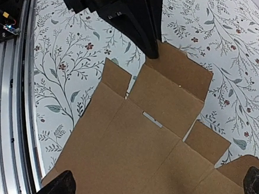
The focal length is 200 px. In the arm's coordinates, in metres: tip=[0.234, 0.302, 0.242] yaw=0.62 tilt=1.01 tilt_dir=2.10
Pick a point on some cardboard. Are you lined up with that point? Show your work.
Cardboard: pixel (145, 140)
Spot straight below the gripper: (141, 189)
Gap right in the image ≈ 0.003 m
Gap up in the image ≈ 0.061 m
Image right, in the arm's axes = (cos(yaw), sin(yaw)) = (cos(0.62), sin(0.62)) = (0.814, 0.581)
Image up, in the arm's axes = (-sin(yaw), cos(yaw)) = (-0.581, 0.814)
Move = gap right × image right + gap up × image up = 0.003 × (0.814, 0.581) + 0.061 × (-0.581, 0.814) = (-0.033, 0.051) m
Target = tip + move = (0.234, 0.302) + (-0.033, 0.051) = (0.201, 0.353) m
Length of the move = √((-0.033)² + 0.051²) = 0.061 m
Lined up (within 0.02 m)? 0.061 ≥ 0.02, so no
